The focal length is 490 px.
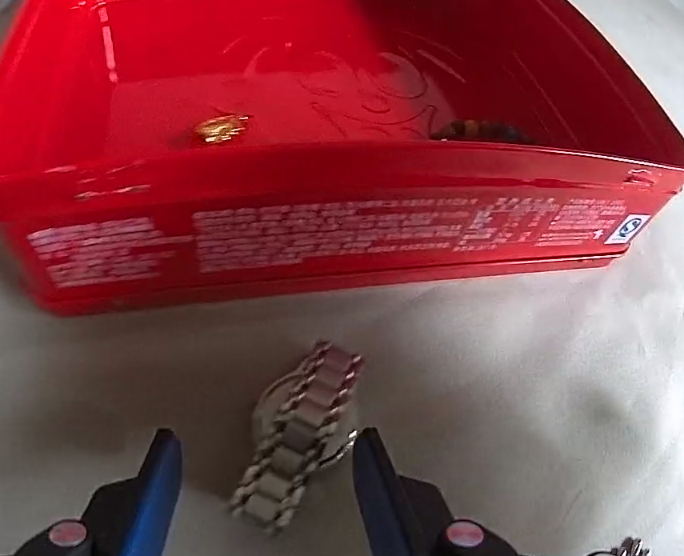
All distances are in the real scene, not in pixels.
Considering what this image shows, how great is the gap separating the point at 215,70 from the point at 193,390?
162 millimetres

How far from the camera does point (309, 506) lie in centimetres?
12.9

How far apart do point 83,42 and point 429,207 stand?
207mm

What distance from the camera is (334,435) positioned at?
13.2cm

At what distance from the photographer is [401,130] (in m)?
0.221

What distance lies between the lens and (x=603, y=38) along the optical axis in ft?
0.630

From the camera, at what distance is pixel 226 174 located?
4.33 inches

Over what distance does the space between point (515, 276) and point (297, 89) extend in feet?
0.431

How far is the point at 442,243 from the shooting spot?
0.514 ft

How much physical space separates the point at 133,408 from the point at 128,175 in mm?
71

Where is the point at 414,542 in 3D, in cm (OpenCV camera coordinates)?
(1.4, 4.5, 7.6)

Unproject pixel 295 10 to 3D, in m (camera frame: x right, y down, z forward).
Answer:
(-0.023, -0.165, 0.270)

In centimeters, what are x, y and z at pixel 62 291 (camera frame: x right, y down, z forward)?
(-8.3, 0.3, 13.1)

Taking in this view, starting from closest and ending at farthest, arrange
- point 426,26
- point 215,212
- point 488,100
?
point 215,212 → point 488,100 → point 426,26

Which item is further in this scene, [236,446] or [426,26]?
[426,26]

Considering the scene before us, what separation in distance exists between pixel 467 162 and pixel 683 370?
154 mm

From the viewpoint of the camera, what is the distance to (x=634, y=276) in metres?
0.205

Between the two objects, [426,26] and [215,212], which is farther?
[426,26]

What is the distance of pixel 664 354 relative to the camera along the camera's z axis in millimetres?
185

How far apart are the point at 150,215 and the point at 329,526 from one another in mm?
98

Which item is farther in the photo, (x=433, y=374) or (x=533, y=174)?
(x=433, y=374)

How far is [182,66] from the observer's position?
0.223m

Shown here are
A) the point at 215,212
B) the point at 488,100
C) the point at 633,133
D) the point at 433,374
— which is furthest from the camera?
the point at 488,100
